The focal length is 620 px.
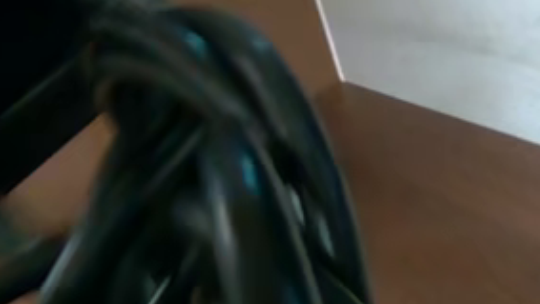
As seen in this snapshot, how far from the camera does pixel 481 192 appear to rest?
711mm

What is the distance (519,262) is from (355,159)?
1.107 feet

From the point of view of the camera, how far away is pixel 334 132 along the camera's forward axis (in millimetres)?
984

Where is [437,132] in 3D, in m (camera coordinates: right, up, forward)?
(0.244, 0.028, 0.874)

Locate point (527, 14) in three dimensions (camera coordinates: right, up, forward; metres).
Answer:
(0.300, 0.161, 0.681)

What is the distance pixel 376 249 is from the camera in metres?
0.688

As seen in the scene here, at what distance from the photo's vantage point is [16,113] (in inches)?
7.15

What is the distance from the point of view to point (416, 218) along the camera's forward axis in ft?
2.328

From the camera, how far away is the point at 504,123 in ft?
2.633

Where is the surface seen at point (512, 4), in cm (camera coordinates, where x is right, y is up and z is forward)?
(28.6, 17.5, 69.3)

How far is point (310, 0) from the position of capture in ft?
3.632

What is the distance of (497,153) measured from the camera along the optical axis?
2.542 feet

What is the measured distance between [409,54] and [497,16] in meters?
0.219

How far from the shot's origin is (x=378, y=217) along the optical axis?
741 mm
